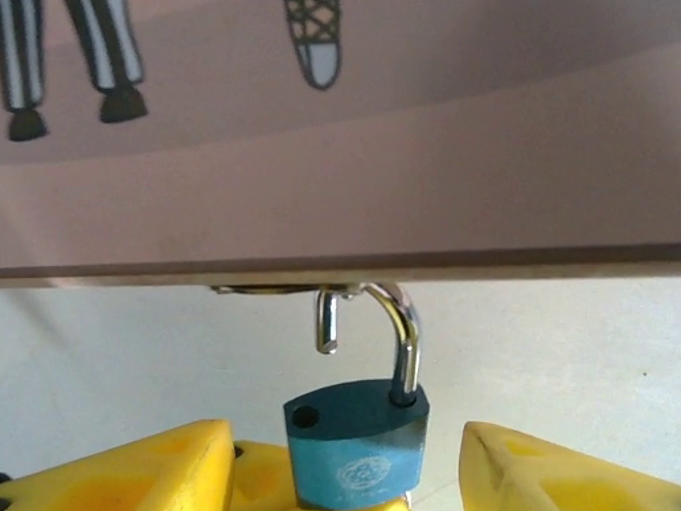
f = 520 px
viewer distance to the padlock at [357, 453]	3.5 inches
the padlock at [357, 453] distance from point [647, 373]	3.1 inches
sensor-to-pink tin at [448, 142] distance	1.8 inches
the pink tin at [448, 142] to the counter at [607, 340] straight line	4.0 inches
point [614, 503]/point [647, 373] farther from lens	point [647, 373]
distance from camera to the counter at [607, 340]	5.0 inches
